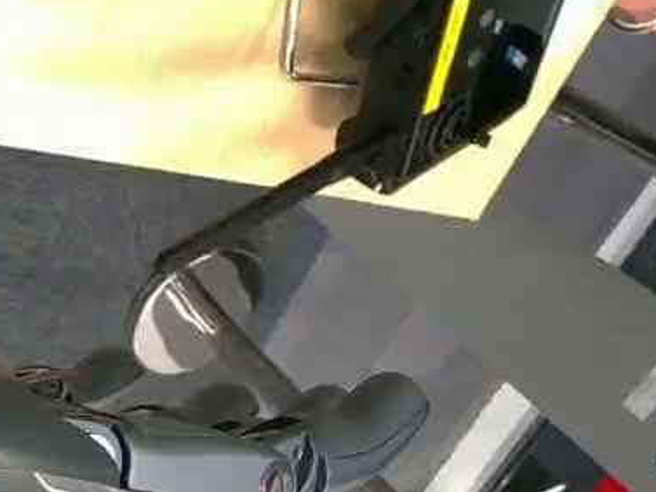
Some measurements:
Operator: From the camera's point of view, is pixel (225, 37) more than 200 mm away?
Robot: Yep
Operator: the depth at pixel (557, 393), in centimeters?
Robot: Approx. 101.9 cm
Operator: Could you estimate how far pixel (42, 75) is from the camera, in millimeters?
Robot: Approx. 278 mm
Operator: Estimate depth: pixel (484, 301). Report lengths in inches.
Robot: Approx. 43.9 in
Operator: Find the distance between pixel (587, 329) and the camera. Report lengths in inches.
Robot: Approx. 40.2 in
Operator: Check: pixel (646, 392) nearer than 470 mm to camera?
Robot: Nope
